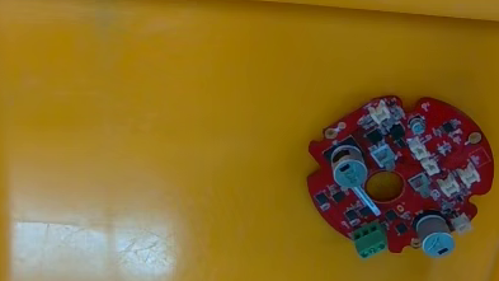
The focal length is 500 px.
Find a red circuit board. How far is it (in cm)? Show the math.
Location: (453, 160)
Edges: (313, 199), (488, 143)
Size in the image = √((488 - 313)² + (199 - 143)²) = 184 px
Actual size ≈ 9.1 cm
Distance from the camera = focal length × actual size / size in the image = 500 × 9.1 / 184 = 24.7 cm
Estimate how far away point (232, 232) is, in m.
0.275
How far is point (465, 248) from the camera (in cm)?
28.1
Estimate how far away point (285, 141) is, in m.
0.257
